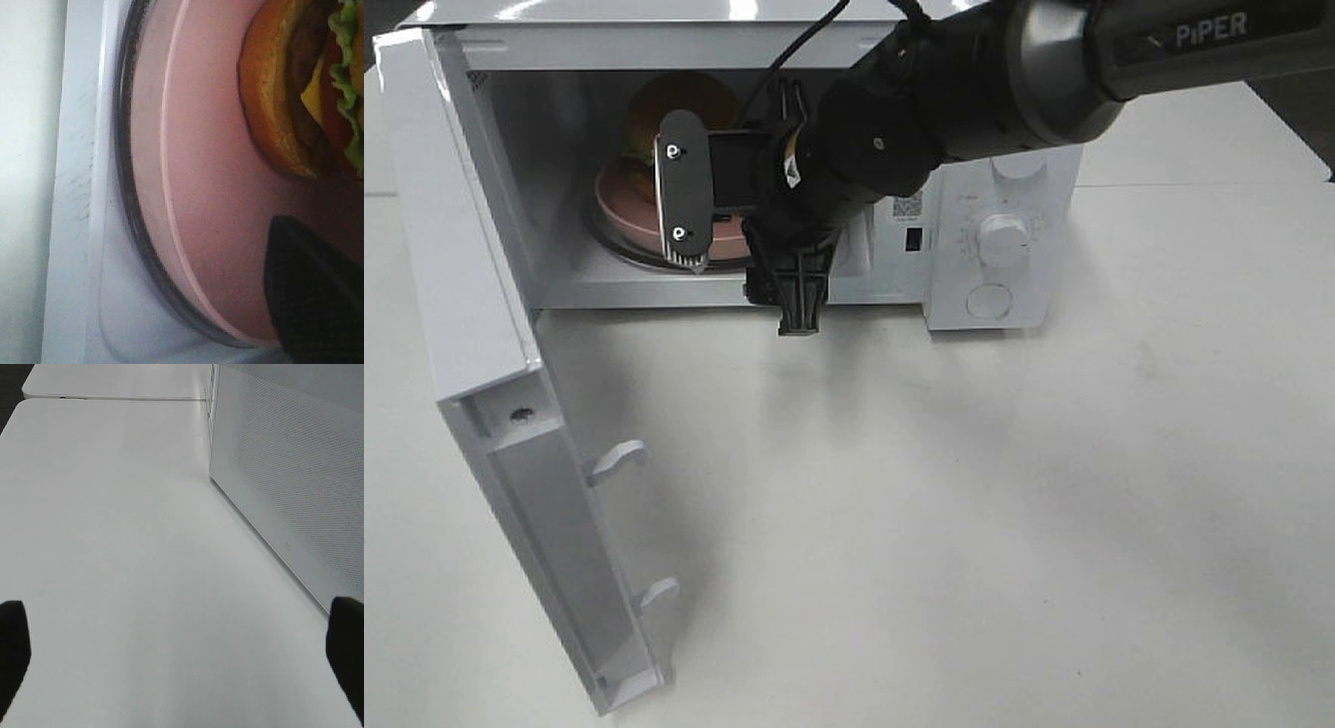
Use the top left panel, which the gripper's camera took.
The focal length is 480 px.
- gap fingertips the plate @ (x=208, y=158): 0.120 m
